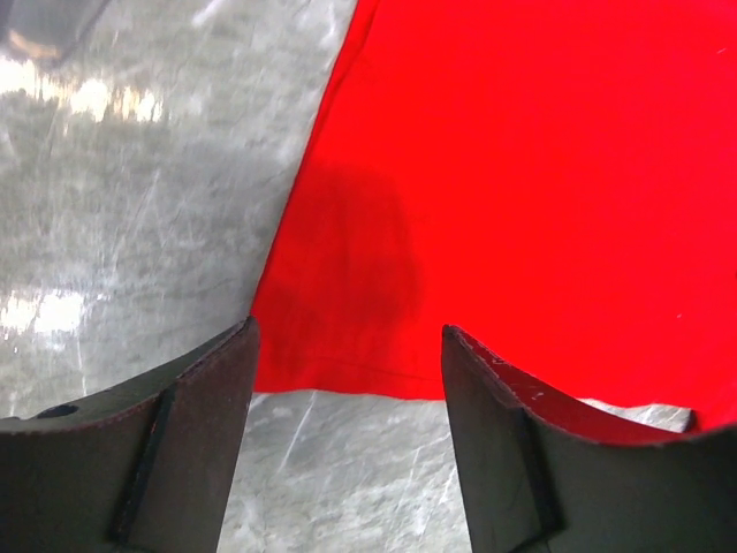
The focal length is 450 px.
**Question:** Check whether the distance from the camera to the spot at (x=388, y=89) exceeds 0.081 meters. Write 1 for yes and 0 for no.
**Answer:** 1

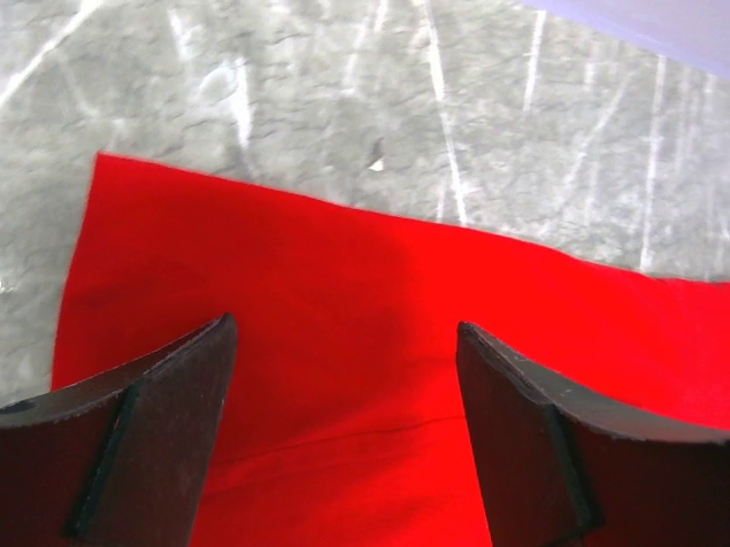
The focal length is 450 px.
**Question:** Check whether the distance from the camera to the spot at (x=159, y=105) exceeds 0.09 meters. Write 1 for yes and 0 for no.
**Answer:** 1

